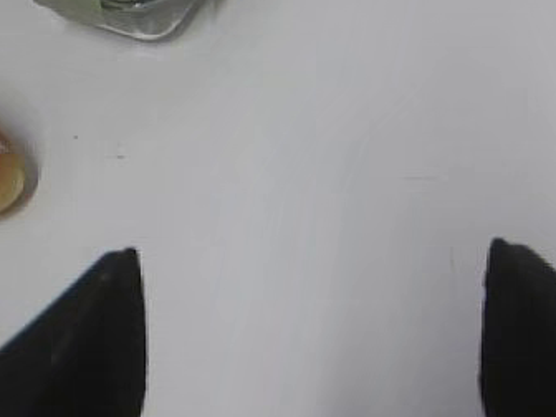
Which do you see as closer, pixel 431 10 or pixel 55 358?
pixel 55 358

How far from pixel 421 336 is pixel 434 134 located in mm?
104

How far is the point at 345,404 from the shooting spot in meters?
0.34

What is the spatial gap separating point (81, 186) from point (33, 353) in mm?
328

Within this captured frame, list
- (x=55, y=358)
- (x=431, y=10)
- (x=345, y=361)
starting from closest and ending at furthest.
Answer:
(x=55, y=358), (x=345, y=361), (x=431, y=10)

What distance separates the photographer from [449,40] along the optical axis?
16.72 inches

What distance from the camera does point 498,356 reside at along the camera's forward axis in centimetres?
11.2

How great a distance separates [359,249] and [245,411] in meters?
0.09

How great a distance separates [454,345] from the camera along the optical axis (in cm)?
34.4

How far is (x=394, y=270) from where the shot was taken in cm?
36.4

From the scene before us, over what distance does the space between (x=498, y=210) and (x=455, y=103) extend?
0.06m

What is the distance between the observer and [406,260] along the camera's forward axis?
366 mm

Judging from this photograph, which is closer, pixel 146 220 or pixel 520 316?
pixel 520 316

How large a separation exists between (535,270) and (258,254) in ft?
0.89

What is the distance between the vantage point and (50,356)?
0.09m

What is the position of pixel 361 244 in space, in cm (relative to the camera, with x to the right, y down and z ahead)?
(3.8, 1.6, 37.3)

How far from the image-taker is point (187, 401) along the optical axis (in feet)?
1.15

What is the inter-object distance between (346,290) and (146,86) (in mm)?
162

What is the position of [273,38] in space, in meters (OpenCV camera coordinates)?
(-0.002, -0.094, 0.442)

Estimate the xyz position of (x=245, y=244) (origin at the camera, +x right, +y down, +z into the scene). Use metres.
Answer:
(-0.015, 0.016, 0.382)

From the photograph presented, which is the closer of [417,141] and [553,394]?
[553,394]

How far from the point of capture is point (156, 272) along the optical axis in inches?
14.99

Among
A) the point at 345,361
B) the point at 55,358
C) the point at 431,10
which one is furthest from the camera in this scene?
the point at 431,10
